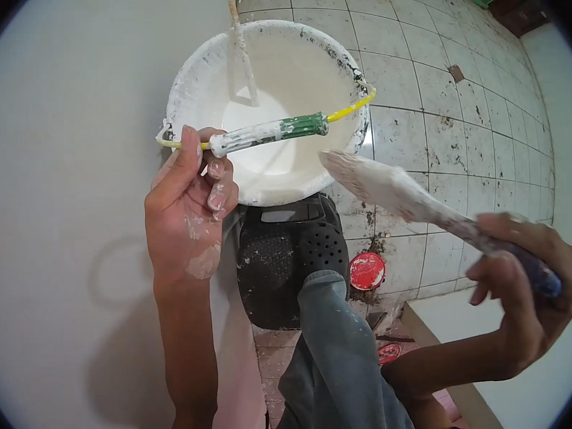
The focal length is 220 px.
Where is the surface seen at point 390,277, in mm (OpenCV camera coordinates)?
(533, 315, 997)

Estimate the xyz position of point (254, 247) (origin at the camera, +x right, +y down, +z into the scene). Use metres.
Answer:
(-0.073, 0.075, 0.499)

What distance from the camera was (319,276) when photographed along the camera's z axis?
0.424 m

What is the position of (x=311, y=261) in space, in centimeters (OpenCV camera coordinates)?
(5.3, 9.7, 44.9)

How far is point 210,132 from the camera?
0.462ft

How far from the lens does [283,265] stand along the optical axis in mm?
507

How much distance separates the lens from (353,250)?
3.174 ft

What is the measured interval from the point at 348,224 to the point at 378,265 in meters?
0.255

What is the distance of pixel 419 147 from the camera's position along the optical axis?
0.899 m

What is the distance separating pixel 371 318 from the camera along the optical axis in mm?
1037

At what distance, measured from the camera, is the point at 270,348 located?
1.082 m

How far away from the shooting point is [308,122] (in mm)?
127

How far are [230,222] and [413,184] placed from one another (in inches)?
31.08

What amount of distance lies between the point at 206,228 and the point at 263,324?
0.453 m

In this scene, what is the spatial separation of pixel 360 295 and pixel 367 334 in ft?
2.599

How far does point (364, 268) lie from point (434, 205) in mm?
945

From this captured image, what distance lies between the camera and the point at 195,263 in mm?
152

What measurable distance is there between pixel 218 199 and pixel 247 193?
0.406 feet
